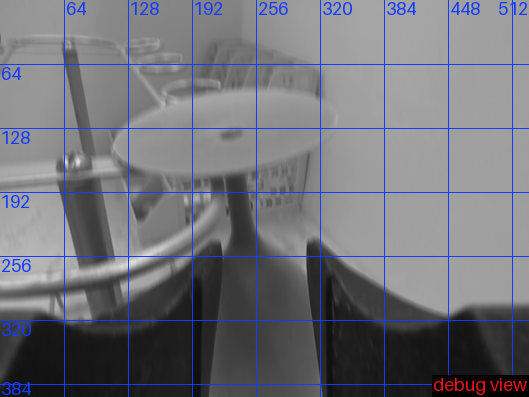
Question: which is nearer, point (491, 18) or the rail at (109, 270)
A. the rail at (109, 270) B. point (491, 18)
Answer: A. the rail at (109, 270)

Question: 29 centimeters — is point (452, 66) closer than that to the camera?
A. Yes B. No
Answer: B. No

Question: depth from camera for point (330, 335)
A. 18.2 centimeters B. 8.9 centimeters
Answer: B. 8.9 centimeters

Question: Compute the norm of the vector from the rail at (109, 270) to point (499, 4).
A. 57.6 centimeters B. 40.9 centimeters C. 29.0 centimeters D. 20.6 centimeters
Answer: B. 40.9 centimeters

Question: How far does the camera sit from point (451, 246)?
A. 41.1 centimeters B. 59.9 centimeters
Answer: A. 41.1 centimeters

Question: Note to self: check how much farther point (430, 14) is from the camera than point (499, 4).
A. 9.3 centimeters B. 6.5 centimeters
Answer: B. 6.5 centimeters

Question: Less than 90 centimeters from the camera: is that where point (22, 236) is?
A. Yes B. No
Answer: A. Yes

